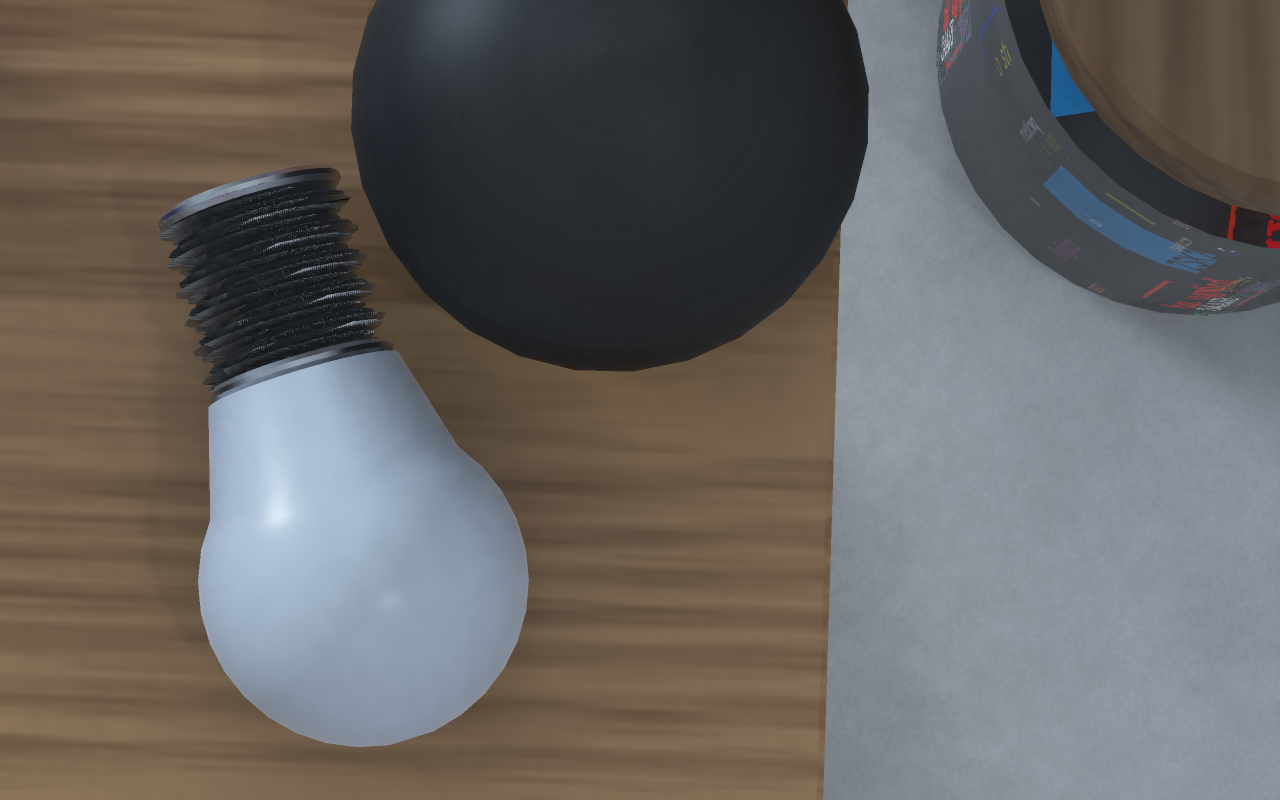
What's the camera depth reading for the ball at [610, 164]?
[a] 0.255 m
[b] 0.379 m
b
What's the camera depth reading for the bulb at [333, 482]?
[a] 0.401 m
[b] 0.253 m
a
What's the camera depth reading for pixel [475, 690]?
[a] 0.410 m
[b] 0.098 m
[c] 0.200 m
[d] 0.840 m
a
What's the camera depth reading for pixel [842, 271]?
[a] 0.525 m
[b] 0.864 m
a
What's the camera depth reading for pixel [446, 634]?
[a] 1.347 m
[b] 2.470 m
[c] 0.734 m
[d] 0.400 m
d
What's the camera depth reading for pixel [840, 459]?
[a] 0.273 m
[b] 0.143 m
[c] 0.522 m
c
